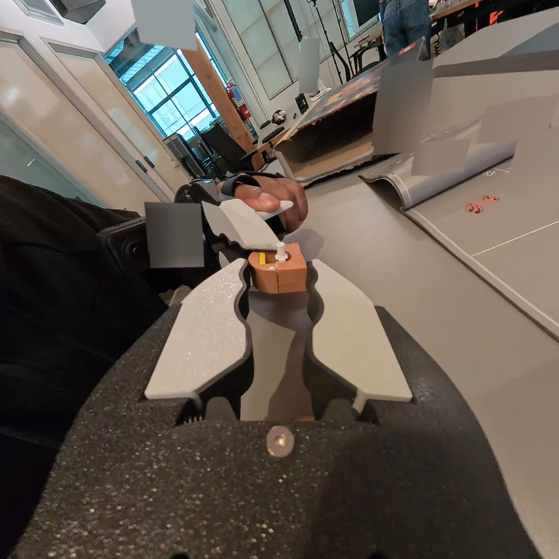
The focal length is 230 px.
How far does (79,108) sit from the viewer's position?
2485 mm

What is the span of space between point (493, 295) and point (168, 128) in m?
5.723

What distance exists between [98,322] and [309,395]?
0.235m

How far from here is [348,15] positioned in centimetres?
431.2

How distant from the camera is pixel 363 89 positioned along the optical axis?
424 millimetres

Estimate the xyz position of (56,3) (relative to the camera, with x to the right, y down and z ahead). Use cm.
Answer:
(-253.7, -314.0, 266.7)

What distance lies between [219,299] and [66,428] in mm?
203

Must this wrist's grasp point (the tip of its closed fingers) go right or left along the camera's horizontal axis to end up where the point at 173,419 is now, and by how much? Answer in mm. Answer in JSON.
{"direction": "left", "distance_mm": 25}

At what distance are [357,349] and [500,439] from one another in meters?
0.101

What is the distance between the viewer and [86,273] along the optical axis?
0.877 feet

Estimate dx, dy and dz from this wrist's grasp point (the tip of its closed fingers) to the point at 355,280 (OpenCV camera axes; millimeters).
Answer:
(73, 11, 81)

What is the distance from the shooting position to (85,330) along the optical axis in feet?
0.778

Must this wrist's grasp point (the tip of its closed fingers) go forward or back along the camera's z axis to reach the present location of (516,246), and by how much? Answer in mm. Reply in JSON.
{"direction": "forward", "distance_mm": 22}

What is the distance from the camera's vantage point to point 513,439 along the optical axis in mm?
108

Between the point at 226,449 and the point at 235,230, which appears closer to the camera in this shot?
the point at 226,449

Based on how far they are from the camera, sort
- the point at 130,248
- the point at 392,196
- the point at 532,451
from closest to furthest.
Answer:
the point at 532,451 → the point at 130,248 → the point at 392,196

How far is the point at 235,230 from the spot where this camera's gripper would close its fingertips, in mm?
38

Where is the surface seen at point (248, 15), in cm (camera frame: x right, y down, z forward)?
(-63.8, -543.7, 482.6)

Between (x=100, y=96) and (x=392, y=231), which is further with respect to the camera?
(x=100, y=96)

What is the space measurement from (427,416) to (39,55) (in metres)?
3.798

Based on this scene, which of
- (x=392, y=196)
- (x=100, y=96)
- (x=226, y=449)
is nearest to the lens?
(x=226, y=449)

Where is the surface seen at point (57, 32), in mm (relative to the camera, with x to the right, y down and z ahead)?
(-2422, -2691, 2555)

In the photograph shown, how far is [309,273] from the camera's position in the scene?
0.410 feet

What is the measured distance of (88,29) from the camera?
10.138 feet

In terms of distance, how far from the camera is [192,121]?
15.406ft

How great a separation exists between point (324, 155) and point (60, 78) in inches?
131.70
